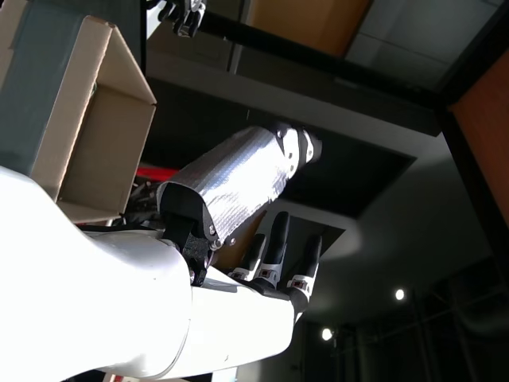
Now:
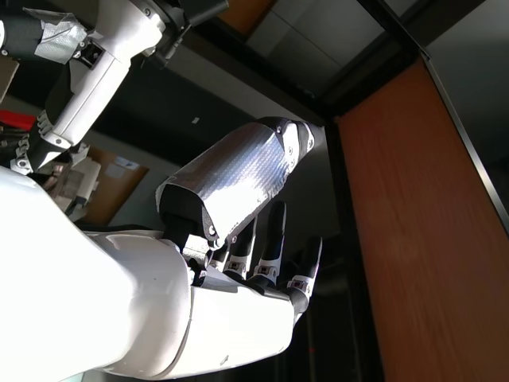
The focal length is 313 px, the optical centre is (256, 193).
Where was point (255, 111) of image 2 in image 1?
[360, 132]
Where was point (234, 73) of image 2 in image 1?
[332, 100]
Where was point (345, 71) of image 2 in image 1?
[456, 68]
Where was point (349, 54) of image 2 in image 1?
[457, 49]
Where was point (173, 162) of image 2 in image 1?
[287, 198]
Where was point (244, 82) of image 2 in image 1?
[344, 106]
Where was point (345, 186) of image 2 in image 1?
[475, 173]
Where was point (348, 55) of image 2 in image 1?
[456, 50]
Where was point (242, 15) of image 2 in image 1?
[331, 46]
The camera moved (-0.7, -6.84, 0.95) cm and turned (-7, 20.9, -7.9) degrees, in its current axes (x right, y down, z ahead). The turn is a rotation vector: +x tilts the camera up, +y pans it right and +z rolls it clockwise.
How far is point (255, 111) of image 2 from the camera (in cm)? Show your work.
In image 1: (360, 132)
Lens distortion: small
With the camera's turn undone = (360, 132) rotated by (7, -20.9, 7.9) degrees = (253, 102)
Disparity in y = 102 - 111 = -9 px, too small to triangulate
Depth by eye ≈ 240.9 cm
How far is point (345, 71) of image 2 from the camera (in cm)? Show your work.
In image 1: (456, 68)
Lens distortion: small
With the camera's turn undone = (456, 68) rotated by (7, -20.9, 7.9) degrees = (342, 63)
Disparity in y = 63 - 71 = -8 px, too small to triangulate
Depth by eye ≈ 255.1 cm
